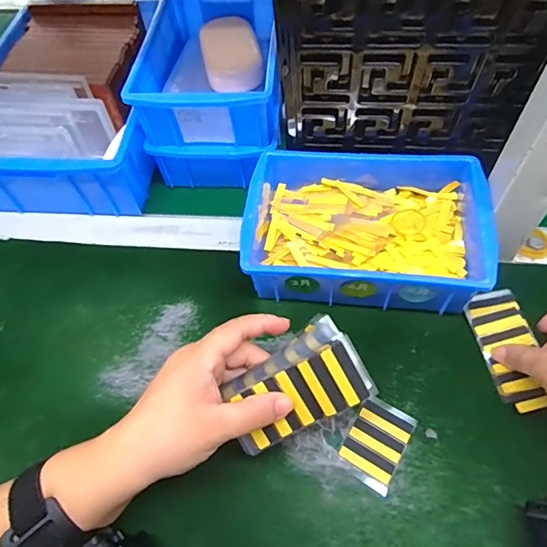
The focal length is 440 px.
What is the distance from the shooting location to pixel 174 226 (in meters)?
0.466

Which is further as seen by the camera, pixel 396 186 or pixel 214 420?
pixel 396 186

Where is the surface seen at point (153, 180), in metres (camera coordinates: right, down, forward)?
(-0.135, -0.105, 0.502)

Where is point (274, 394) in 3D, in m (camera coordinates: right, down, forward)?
(0.001, 0.078, 0.286)

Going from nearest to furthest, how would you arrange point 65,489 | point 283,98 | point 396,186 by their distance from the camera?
point 65,489
point 283,98
point 396,186

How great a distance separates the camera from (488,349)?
14.41 inches

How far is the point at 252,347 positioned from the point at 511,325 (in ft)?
0.723

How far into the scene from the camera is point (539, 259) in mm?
409

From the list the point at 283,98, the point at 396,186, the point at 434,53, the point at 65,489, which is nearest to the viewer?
the point at 65,489

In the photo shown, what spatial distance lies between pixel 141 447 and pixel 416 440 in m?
0.200

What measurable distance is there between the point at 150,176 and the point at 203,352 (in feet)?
0.921

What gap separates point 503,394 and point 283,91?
29.6cm

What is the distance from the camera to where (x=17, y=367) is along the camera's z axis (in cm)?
38.7

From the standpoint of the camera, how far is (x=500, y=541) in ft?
0.971

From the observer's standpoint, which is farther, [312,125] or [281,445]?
[312,125]

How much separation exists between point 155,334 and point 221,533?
0.171 meters

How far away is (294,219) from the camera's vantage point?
413mm

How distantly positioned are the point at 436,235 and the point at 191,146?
0.246 meters

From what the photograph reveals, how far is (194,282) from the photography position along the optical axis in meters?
0.423

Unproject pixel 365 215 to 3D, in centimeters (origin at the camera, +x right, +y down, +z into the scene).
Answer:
(8.6, -5.4, 41.4)

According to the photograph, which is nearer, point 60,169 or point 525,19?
point 525,19

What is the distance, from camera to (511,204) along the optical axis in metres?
0.350

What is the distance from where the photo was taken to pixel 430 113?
36.6cm
